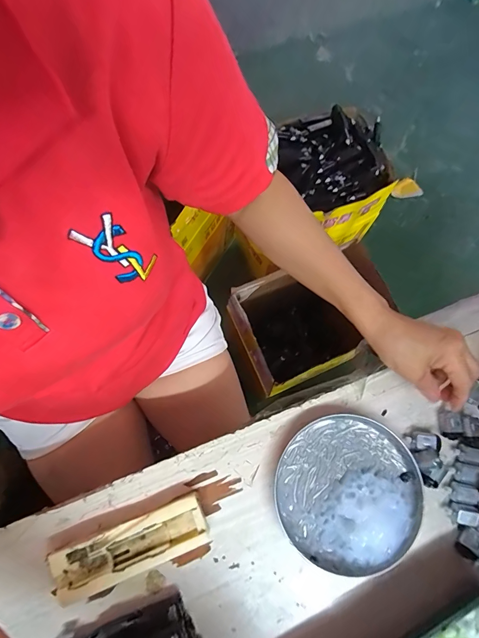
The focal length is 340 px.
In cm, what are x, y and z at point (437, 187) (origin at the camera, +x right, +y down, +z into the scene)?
(73.0, -48.1, 129.0)

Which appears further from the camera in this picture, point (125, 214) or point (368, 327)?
point (368, 327)

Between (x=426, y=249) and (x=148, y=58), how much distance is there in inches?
53.77

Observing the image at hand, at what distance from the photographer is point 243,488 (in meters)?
0.34

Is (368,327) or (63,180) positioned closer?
(63,180)

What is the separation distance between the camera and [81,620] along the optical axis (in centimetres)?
29.4

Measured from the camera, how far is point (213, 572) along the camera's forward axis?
1.018 ft

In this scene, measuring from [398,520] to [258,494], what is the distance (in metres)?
0.14

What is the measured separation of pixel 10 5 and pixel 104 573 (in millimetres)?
379

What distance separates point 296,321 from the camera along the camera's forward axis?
3.408 ft

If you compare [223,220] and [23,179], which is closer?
[23,179]

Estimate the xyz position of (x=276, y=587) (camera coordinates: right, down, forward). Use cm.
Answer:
(3.6, 25.9, 30.9)

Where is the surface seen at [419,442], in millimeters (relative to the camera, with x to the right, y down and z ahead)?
(187, 129, 345)

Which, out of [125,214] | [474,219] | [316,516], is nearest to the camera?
[125,214]

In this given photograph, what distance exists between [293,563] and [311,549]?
23 millimetres

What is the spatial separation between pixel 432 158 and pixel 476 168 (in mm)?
163

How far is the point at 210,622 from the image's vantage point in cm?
29.9

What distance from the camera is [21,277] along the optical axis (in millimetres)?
207

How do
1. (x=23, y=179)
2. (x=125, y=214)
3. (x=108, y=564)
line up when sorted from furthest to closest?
1. (x=108, y=564)
2. (x=125, y=214)
3. (x=23, y=179)

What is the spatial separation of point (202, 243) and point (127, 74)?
777 mm

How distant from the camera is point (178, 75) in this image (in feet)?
0.60

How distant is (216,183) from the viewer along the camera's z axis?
249mm

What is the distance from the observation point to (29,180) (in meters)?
0.17
